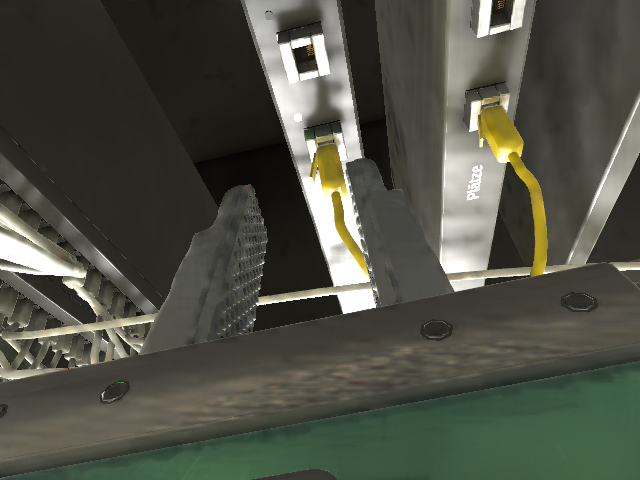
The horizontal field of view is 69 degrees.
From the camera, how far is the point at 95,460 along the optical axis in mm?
62

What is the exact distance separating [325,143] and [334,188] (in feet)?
0.113

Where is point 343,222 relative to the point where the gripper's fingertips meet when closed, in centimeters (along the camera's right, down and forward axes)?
(1.8, 0.7, 5.0)

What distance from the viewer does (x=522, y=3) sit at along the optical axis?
0.215 meters

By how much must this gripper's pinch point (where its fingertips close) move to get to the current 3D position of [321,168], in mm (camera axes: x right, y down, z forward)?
(7, -23, 70)

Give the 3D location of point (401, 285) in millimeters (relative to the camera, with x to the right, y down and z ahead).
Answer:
(17, 10, 98)

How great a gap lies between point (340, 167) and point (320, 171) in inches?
0.44

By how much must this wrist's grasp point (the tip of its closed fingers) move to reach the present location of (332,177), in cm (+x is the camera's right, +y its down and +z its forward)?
(1.3, -1.8, 6.3)

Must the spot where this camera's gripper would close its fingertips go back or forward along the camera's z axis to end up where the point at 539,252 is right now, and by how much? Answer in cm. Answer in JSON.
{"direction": "forward", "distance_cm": 2.4}

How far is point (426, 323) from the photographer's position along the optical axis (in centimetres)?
7.0

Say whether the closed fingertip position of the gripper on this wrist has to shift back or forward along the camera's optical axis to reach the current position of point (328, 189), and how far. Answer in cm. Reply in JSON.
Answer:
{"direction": "forward", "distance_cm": 6.3}

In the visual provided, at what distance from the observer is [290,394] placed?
0.209 ft

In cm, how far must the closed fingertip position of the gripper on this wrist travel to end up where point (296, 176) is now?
67.7

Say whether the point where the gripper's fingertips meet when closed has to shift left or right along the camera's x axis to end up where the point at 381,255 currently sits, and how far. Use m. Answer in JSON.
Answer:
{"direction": "right", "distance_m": 0.021}

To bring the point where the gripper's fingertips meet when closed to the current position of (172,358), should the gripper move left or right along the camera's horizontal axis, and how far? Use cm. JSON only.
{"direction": "left", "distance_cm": 1.8}

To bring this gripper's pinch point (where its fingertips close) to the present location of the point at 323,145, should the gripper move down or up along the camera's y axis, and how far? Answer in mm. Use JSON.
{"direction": "up", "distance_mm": 38}

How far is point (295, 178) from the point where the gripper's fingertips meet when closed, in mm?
674

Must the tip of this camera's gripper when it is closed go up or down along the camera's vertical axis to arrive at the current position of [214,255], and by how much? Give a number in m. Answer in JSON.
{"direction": "down", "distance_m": 0.020}

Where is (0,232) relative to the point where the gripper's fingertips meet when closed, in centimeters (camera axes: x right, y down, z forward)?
(-12.5, 1.3, 0.5)
